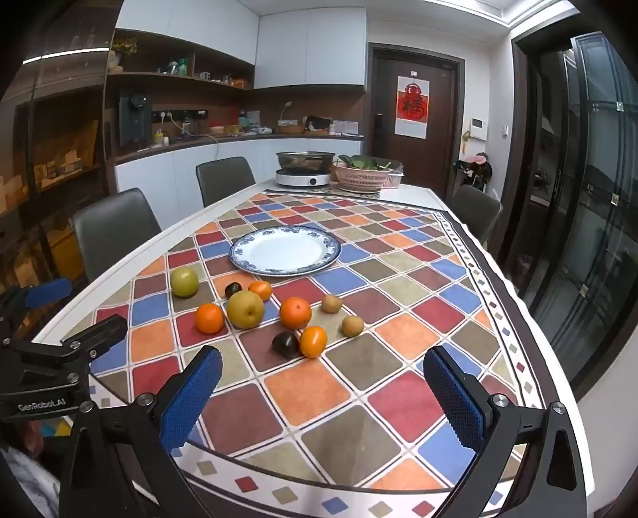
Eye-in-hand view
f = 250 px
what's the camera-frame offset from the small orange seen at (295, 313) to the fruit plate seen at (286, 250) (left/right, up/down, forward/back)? 3.9 centimeters left, 9.5 centimeters up and 19.5 centimeters forward
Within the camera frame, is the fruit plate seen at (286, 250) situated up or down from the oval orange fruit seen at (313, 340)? up
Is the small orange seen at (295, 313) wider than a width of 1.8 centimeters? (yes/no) yes
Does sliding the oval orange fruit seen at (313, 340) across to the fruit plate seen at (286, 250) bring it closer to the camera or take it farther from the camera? farther
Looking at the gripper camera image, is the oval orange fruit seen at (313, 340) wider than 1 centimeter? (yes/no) yes
